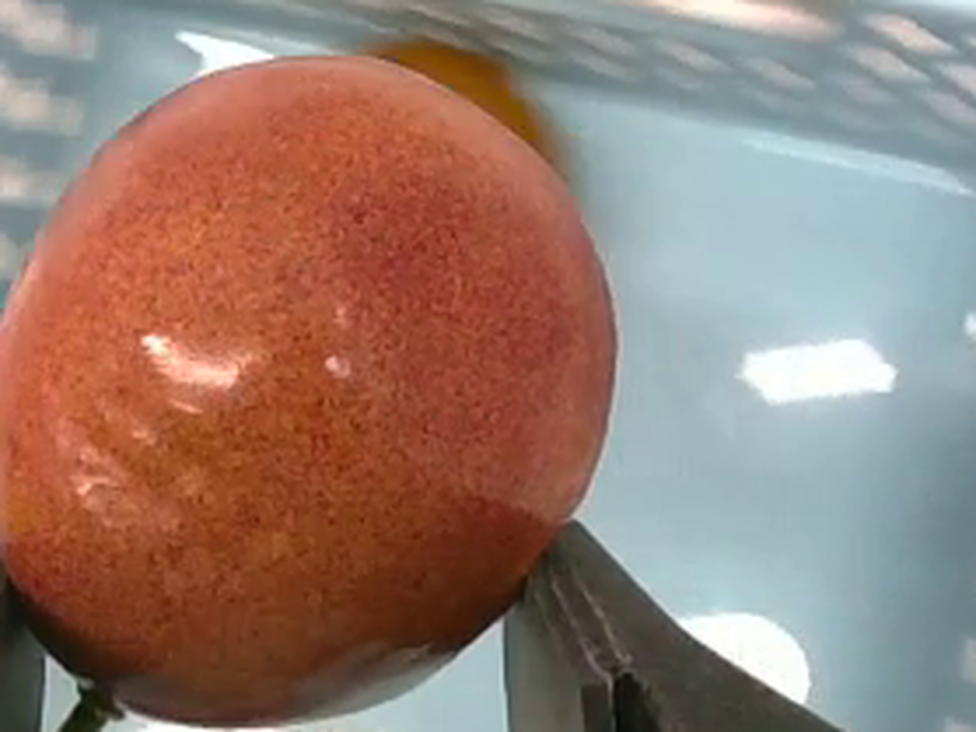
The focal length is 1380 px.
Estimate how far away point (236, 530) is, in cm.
10.5
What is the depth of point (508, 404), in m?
0.111
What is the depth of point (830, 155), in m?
0.265
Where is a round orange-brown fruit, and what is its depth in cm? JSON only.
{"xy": [299, 383], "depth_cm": 10.4}
